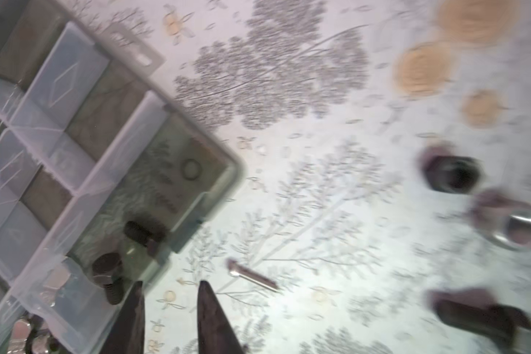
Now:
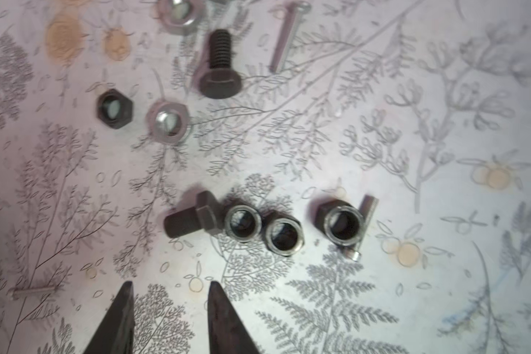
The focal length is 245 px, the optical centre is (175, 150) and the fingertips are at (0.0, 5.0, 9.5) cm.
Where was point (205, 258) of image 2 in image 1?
out of view
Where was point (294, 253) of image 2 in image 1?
out of view
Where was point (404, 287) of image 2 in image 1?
out of view
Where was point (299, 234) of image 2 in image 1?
out of view
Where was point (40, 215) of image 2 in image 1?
[295, 217]
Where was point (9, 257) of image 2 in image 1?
[240, 234]
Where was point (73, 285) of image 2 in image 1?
[295, 295]
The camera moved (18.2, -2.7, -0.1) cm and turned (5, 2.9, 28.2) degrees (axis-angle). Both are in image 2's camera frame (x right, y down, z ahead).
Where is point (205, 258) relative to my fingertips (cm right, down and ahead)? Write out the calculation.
In image 1: out of view, so can't triangulate
Depth ≈ 15.3 cm
Right of the camera ≈ 1.9 cm
Down from the camera ≈ 6.3 cm
From the fingertips = (right, down, depth) - fingertips = (1.9, 6.3, 15.3) - (0.0, 5.0, 9.5) = (1.9, 1.3, 5.8) cm
Is that point where the fingertips would close? no
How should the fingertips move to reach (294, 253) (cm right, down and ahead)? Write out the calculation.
In image 1: out of view, so can't triangulate
Depth ≈ 13.4 cm
Right of the camera ≈ 6.5 cm
Down from the camera ≈ 5.3 cm
From the fingertips = (right, down, depth) - fingertips = (6.5, 5.3, 13.4) - (0.0, 5.0, 9.5) = (6.5, 0.3, 3.9) cm
Is that point where the fingertips would close? no
